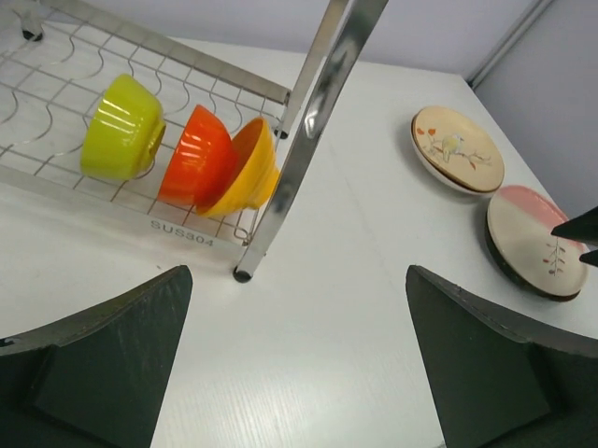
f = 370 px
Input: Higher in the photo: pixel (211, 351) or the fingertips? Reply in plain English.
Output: In the photo, the fingertips appear higher than pixel (211, 351).
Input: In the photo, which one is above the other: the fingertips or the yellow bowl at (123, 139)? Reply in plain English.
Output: The yellow bowl at (123, 139) appears above the fingertips in the photo.
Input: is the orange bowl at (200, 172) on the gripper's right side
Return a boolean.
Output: False
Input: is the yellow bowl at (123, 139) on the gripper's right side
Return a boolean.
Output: False
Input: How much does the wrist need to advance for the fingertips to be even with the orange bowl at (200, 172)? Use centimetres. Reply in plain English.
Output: To be level with the orange bowl at (200, 172), the gripper must still advance 18.6 centimetres.
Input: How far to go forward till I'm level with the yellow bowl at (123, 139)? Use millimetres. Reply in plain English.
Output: Along the gripper's pointing direction, the yellow bowl at (123, 139) lies ahead of the fingertips by 194 millimetres.
